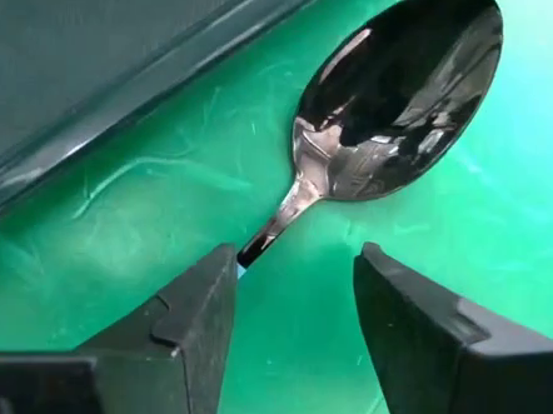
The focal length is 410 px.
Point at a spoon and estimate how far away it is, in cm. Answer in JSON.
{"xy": [392, 94], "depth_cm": 10.7}
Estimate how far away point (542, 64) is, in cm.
12.5
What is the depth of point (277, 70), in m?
0.120
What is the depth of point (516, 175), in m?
0.121
